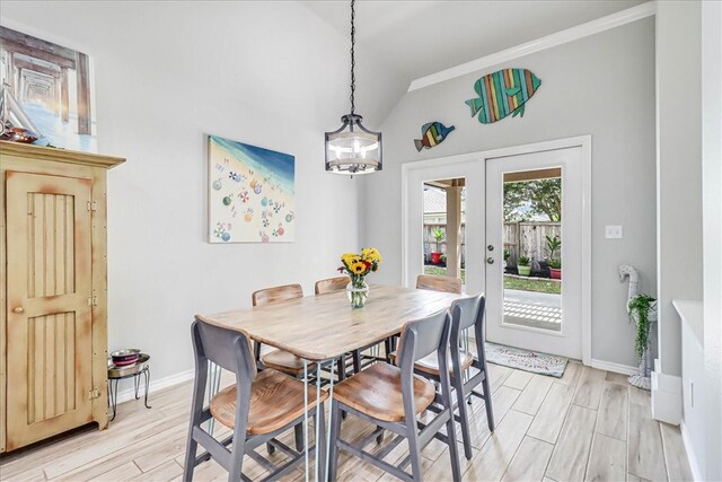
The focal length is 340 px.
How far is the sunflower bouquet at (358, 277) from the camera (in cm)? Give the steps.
Edges: (375, 248), (352, 307)
True size ≈ 39.3 cm
Apparent size = √((375 - 352)² + (307 - 248)²) = 63 px
Depth = focal length · true size / apparent size = 340 · 39.3 / 63 = 212.1 cm
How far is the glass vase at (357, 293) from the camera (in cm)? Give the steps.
Edges: (361, 282), (361, 307)
True size ≈ 15.6 cm
Apparent size = 307 - 282 = 25 px
Depth = focal length · true size / apparent size = 340 · 15.6 / 25 = 212.2 cm
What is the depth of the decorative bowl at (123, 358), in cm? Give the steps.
Edges: (110, 359), (140, 354)
True size ≈ 20.4 cm
Apparent size = √((140 - 110)² + (359 - 354)²) = 30 px
Depth = focal length · true size / apparent size = 340 · 20.4 / 30 = 231.2 cm
